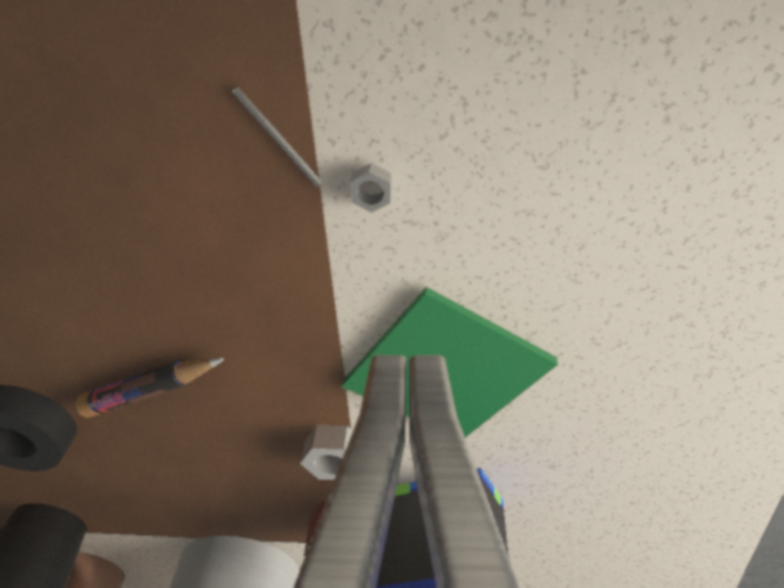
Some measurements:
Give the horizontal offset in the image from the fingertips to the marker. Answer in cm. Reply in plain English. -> For the marker: 14.2 cm left.
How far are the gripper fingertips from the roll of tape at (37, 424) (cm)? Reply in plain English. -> Estimated at 27.6 cm.
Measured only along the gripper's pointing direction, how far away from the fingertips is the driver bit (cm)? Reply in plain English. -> 10.0 cm ahead.
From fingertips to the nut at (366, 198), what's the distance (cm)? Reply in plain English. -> I estimate 10.0 cm.
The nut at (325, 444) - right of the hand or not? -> No
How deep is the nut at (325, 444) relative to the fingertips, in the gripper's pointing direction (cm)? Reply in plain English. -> That'd be 8.9 cm.
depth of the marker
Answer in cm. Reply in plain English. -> Estimated at 30.1 cm.
